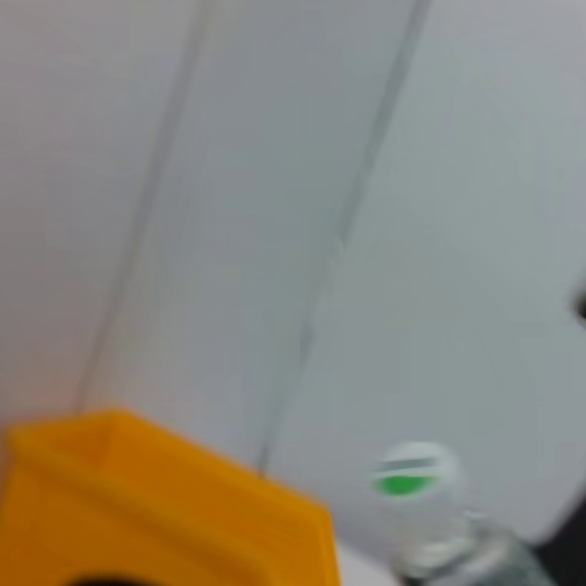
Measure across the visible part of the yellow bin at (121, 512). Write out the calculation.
Physical size ≈ 21.0 cm
Opposite edges: (1, 508), (323, 508)
Apparent size = 323 − 1 = 322 px
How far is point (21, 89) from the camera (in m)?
0.432
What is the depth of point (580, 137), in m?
0.873
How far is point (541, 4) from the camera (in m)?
0.876
